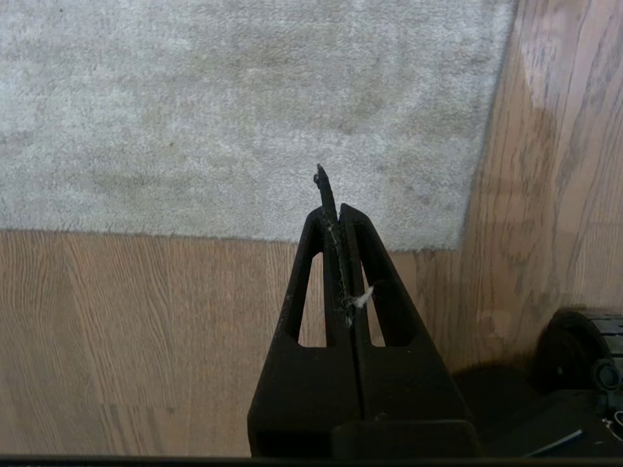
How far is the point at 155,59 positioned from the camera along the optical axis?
42.9 cm

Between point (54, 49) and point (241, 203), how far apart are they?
0.248m

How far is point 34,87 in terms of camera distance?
1.446 feet

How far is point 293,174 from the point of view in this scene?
474 millimetres

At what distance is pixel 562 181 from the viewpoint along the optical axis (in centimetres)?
48.6

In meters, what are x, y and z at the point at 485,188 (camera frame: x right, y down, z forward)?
(0.200, -0.052, 0.491)

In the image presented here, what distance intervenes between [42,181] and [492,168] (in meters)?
0.519

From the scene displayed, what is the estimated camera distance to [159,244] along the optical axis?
518mm

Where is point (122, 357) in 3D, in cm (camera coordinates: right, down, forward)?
(-27.1, 17.8, 59.0)

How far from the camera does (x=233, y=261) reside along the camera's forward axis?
52.8 centimetres

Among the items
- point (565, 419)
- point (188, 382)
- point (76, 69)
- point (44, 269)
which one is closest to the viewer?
point (565, 419)

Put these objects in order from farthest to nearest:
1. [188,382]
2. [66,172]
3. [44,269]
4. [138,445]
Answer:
1. [138,445]
2. [188,382]
3. [44,269]
4. [66,172]

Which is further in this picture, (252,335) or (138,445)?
(138,445)

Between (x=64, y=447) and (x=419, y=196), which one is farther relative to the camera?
(x=64, y=447)

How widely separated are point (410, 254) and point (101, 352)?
0.449 m

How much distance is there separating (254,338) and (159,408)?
0.660ft

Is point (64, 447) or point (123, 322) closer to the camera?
point (123, 322)

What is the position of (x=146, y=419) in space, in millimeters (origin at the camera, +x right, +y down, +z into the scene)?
(-253, 287, 633)

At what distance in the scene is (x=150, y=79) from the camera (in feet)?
1.433

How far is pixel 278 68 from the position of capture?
0.432 metres

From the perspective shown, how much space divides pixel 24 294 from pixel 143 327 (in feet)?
0.540

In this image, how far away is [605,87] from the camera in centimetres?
44.7

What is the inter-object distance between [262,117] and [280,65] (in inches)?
2.19
